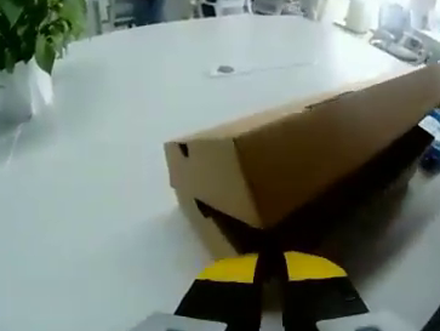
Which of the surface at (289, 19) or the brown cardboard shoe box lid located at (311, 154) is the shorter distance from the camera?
brown cardboard shoe box lid located at (311, 154)
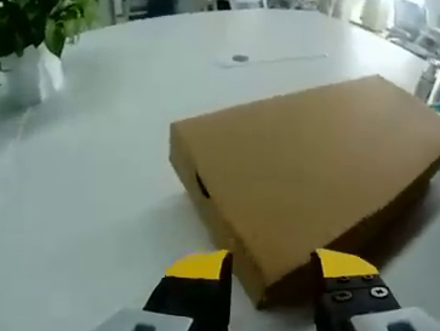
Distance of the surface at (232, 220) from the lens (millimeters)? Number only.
158
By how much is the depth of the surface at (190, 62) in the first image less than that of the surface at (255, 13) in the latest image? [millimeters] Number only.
340
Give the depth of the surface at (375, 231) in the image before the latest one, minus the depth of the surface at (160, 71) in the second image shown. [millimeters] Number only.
-251
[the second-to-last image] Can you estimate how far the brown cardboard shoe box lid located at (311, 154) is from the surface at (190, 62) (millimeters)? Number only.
583
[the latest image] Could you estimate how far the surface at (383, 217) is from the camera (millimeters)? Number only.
178
